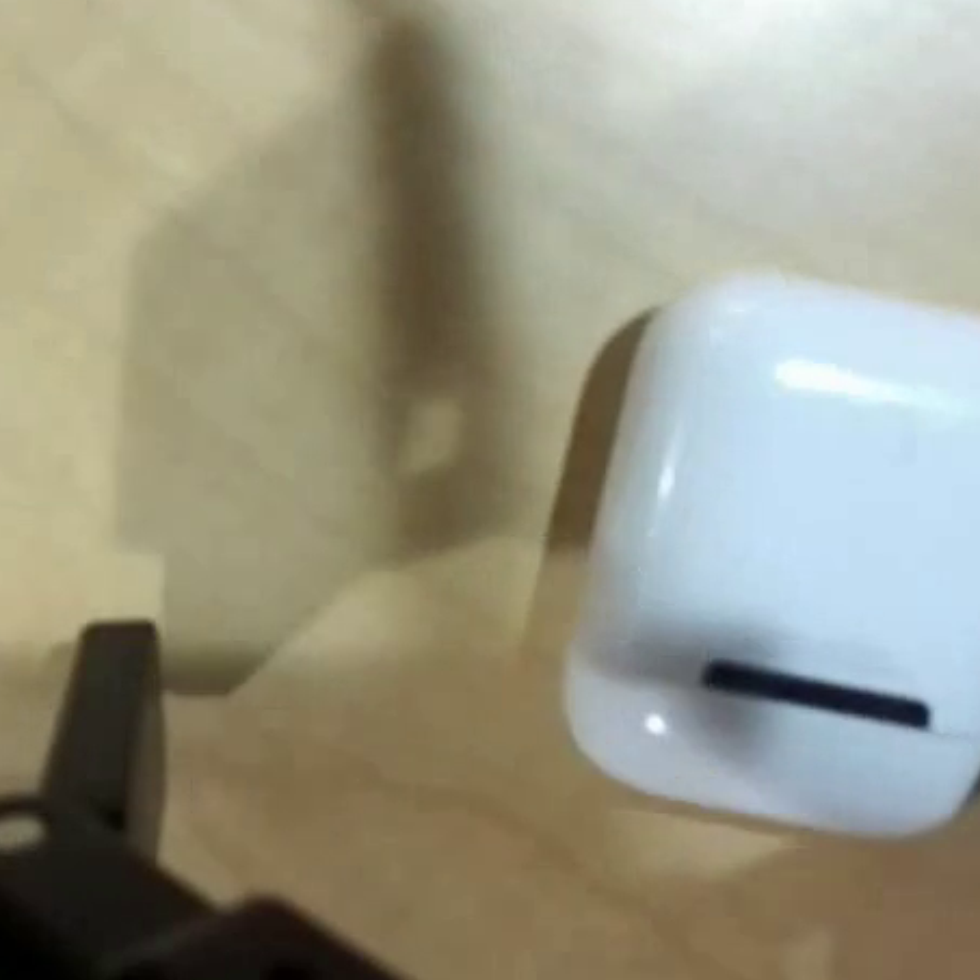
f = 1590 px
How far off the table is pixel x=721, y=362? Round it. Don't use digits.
Two centimetres.

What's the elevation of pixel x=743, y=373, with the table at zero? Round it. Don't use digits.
Two centimetres.

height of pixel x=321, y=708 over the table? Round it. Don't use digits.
Zero centimetres.

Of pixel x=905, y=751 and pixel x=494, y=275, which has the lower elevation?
Pixel x=494, y=275.

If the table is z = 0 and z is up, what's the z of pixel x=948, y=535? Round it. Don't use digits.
Two centimetres.

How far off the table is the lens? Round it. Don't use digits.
Seventeen centimetres.

